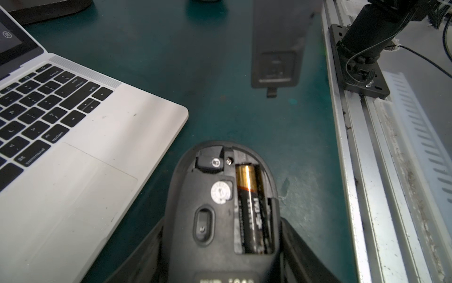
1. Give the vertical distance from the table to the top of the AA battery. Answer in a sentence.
It reaches 6.9 cm.
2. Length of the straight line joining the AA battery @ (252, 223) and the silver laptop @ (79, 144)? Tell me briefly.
Close to 16.9 cm.
